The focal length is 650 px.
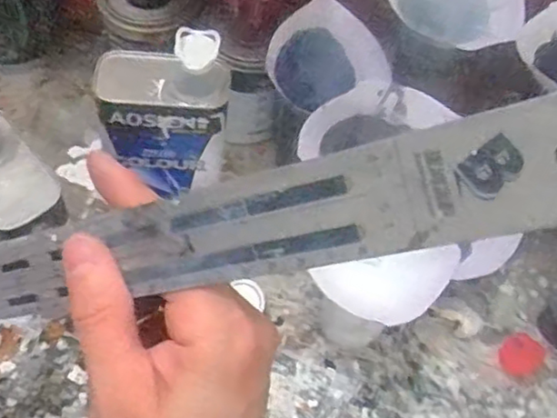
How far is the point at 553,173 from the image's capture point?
0.543 feet

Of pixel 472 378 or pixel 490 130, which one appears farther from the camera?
pixel 472 378

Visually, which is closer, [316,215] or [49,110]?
[316,215]

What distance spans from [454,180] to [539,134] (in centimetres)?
2.3

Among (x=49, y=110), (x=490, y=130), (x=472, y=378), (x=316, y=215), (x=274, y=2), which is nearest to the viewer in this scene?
(x=490, y=130)

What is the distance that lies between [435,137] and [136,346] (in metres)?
0.123

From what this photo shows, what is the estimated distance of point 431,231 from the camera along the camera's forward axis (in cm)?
18.1

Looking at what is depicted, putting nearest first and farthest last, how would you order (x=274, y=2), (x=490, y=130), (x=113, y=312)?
(x=490, y=130) < (x=113, y=312) < (x=274, y=2)

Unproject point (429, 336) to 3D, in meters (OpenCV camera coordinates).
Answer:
(0.146, 0.124, 0.653)

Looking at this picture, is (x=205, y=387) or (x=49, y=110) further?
(x=49, y=110)

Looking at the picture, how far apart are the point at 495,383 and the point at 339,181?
52.4 centimetres

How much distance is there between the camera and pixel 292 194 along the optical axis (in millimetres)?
199

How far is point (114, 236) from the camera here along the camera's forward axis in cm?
23.4

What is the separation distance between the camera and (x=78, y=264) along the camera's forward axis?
0.227 meters

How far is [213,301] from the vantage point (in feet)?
0.723

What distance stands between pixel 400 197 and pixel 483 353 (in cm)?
52.2

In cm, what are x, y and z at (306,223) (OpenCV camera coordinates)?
(0.8, 0.4, 19.7)

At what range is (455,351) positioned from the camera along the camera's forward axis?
65.5 cm

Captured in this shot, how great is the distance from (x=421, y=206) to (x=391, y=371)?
0.476m

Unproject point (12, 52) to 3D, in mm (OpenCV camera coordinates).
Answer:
(-313, -184, 741)

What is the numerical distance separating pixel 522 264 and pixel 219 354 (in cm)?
56.5

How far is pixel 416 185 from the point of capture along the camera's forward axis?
0.182 meters

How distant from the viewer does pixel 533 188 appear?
0.168m
